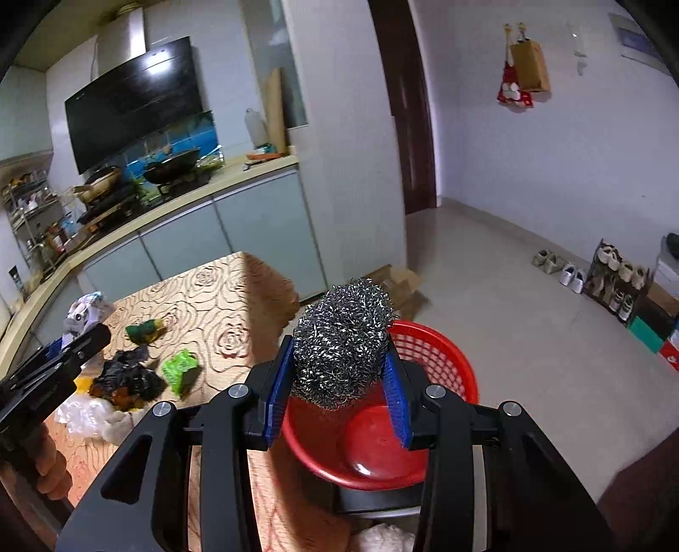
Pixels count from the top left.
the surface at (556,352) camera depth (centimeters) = 82.6
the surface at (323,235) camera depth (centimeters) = 111.2
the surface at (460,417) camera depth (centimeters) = 6.2
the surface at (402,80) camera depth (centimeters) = 155.5
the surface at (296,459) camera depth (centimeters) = 25.0
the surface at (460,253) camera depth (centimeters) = 157.3
